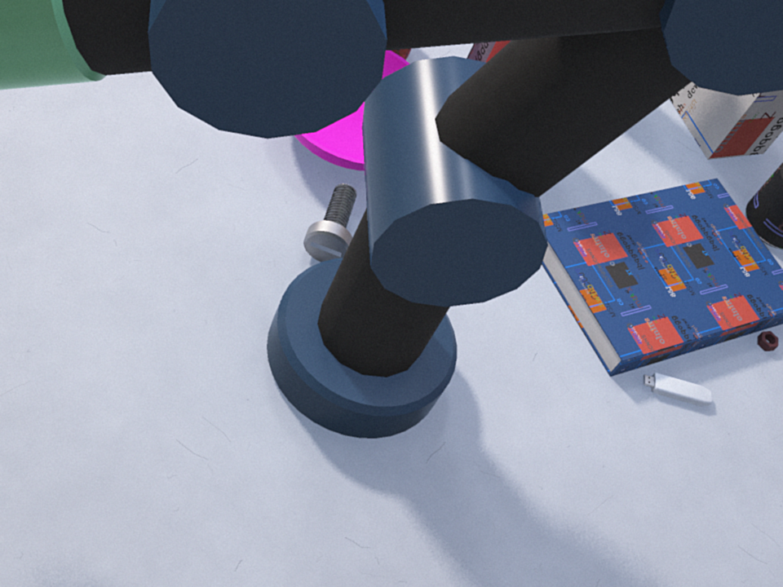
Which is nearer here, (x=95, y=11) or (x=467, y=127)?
(x=95, y=11)

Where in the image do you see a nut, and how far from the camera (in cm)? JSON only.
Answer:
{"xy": [770, 339], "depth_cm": 82.9}

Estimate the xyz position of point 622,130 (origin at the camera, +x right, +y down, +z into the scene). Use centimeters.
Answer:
(10.2, -7.2, 51.2)

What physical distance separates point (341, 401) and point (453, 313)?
135 mm

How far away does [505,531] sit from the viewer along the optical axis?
2.209 ft

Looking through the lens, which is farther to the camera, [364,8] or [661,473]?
[661,473]

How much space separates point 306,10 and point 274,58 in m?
0.025

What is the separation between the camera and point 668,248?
0.827m

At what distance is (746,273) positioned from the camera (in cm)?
83.7

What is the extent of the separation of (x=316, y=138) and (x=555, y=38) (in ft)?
1.087

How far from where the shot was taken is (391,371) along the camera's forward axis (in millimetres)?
662

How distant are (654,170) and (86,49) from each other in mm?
568

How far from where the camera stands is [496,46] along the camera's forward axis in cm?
77.9

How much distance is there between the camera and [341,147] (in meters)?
0.804

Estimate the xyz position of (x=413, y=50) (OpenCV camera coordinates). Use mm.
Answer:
(17, -187, 894)

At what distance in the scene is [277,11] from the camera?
0.396m

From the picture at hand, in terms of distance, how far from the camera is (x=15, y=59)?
432 mm

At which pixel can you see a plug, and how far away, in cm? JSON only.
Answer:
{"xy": [678, 389], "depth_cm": 76.9}

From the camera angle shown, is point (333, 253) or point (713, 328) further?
point (713, 328)
